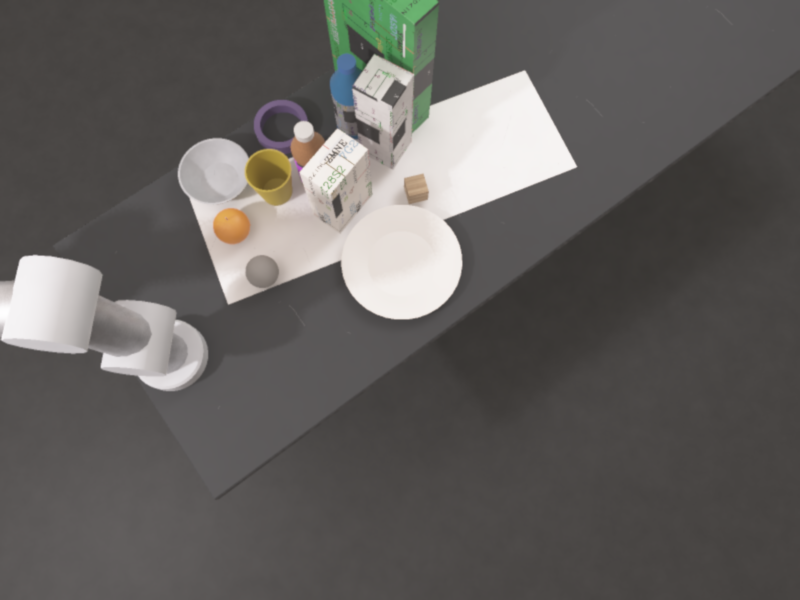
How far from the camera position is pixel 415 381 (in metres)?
1.728

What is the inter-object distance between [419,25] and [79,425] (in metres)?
1.383

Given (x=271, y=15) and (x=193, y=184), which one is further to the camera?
(x=271, y=15)

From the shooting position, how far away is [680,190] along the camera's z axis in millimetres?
1874

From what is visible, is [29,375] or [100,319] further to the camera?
[29,375]

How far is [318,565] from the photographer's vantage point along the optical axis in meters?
1.608

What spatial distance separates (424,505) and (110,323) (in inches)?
41.81

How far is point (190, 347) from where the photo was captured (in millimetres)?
1056

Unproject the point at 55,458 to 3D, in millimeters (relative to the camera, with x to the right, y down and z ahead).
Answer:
(-903, 415, 1674)

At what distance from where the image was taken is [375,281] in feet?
3.666

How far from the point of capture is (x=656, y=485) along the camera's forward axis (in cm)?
166.0

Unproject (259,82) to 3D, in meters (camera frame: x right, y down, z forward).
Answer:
(-0.432, -0.669, 1.963)

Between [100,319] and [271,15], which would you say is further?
[271,15]

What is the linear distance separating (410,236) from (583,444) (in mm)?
872

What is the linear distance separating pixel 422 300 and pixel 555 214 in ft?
0.962

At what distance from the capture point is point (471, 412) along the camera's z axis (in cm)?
170.7

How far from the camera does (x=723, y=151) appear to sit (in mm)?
1907
